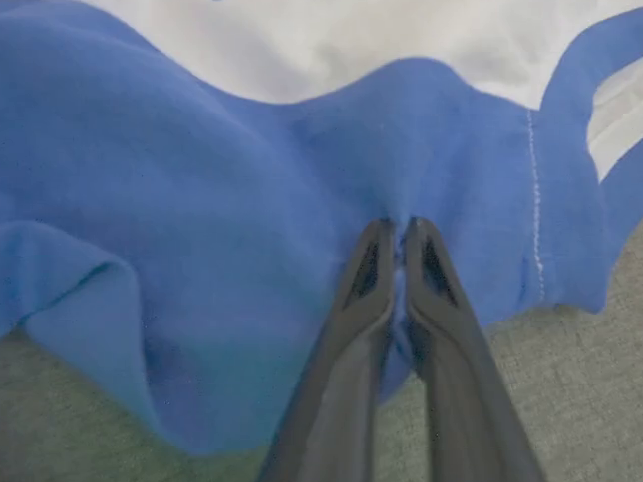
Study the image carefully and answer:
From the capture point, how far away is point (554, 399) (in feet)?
0.42

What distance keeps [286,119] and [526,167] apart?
2.62 inches

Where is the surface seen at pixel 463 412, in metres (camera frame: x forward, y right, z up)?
(0.066, 0.019, -0.023)

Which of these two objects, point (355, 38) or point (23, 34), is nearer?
point (23, 34)

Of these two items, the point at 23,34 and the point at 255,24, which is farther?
the point at 255,24

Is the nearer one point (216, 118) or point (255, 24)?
point (216, 118)

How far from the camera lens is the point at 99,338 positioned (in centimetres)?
11.5

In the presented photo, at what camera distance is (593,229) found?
126mm

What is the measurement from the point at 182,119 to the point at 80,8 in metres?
0.04

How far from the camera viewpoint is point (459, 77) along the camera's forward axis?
12.8cm

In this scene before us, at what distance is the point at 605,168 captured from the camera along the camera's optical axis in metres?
0.14

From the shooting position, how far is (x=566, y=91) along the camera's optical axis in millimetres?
140

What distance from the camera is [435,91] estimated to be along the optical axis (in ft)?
0.40

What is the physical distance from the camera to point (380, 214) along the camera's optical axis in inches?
4.60

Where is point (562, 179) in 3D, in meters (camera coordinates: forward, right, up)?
(0.129, 0.067, 0.017)

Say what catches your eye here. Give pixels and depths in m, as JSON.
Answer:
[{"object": "garment", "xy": [144, 177], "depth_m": 0.120}]

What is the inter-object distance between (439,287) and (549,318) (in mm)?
61

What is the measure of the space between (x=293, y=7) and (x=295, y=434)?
122mm
